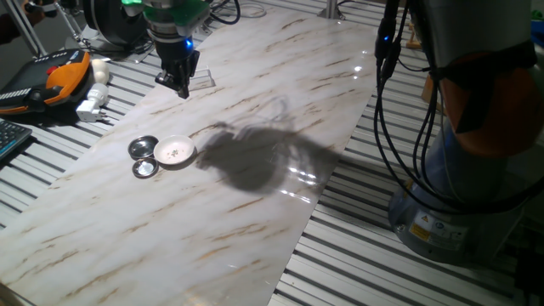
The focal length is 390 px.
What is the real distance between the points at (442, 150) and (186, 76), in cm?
53.9
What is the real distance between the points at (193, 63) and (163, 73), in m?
0.090
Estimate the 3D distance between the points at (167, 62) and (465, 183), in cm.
59.3
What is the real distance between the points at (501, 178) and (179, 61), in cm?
64.0
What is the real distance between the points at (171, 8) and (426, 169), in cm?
53.7
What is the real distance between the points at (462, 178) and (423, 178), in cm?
6.6
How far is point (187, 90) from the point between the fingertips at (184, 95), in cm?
2.0
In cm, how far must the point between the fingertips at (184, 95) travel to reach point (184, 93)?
2.4
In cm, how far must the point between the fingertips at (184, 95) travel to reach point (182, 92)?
2.5
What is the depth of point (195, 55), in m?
0.854
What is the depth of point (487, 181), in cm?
65.2
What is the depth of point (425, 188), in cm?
70.3
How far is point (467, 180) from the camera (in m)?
0.657
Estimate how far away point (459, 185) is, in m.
0.659
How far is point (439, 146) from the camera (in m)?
0.688
